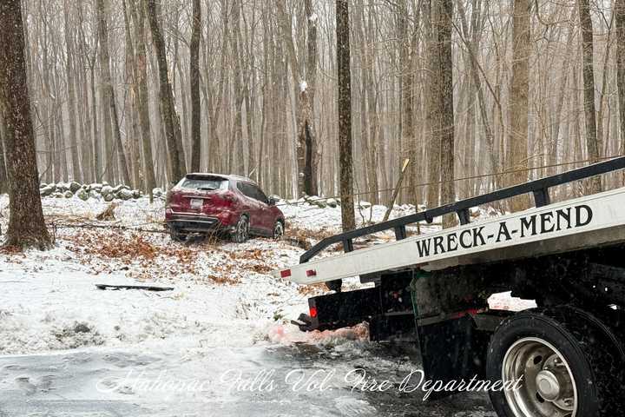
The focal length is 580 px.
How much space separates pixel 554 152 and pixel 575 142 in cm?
638

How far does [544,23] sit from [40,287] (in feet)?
46.0

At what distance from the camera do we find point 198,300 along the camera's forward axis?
31.1 ft

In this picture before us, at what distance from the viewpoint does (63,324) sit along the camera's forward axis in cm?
708

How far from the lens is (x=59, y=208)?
75.6 ft

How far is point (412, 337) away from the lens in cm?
568

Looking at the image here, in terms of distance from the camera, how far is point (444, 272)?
4.59m

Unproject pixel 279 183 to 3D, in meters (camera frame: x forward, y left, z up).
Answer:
(46.69, 2.70, 2.00)

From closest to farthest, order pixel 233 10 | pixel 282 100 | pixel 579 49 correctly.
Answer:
pixel 579 49
pixel 233 10
pixel 282 100

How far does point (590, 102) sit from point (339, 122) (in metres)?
8.95

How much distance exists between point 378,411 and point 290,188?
147 ft

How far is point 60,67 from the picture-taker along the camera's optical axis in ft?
181

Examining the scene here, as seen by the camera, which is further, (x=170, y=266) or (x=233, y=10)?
(x=233, y=10)

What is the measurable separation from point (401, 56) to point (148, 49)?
2006 centimetres

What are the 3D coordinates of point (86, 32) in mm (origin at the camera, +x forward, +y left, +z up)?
(45750, 17920, 13930)

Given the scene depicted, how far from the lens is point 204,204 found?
14727 millimetres

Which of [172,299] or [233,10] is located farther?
[233,10]

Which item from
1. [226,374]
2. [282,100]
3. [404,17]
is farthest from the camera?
[282,100]

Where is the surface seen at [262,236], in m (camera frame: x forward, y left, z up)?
(17.48, 1.51, -0.85)

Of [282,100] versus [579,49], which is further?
[282,100]

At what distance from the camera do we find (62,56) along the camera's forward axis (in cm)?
4944

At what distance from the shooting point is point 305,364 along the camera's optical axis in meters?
5.67

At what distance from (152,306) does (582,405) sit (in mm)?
6298
